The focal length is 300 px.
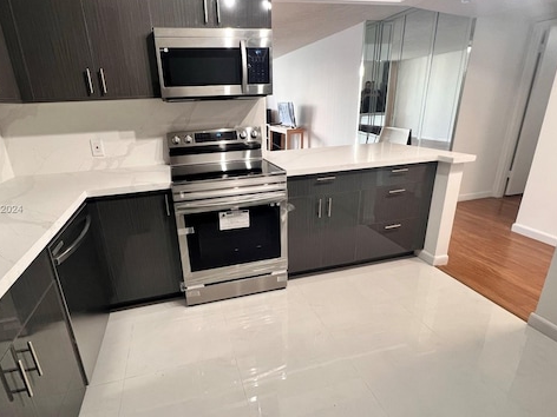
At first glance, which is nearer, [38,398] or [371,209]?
[38,398]

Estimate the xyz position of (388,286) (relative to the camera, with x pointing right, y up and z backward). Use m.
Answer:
(0.80, -0.58, -2.36)

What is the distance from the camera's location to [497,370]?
5.50 feet

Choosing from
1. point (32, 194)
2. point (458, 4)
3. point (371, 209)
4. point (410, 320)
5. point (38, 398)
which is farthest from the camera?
point (458, 4)

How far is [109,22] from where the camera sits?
1.68 meters

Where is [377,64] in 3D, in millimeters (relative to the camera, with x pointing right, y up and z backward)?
(1439, 2163, -4734)

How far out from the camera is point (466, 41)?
3654 mm

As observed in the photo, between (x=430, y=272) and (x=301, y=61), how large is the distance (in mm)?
5804

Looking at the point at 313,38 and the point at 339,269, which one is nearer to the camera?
the point at 339,269

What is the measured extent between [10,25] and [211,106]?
1.22m

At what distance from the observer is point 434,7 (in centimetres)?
307

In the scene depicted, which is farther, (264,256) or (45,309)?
(264,256)

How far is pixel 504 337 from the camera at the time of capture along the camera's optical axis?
1910 millimetres

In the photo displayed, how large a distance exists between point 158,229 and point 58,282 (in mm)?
714

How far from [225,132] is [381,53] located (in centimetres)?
348

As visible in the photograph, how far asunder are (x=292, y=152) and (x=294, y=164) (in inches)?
17.3

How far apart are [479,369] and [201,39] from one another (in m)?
2.38

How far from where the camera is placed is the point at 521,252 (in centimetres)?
299

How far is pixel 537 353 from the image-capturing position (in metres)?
1.79

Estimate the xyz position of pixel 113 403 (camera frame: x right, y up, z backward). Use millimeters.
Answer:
(-804, -948, -1401)

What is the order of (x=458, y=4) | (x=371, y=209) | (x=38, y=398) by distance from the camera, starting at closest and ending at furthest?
(x=38, y=398), (x=371, y=209), (x=458, y=4)

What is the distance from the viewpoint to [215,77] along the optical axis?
1.89m

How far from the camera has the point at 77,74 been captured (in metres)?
1.69
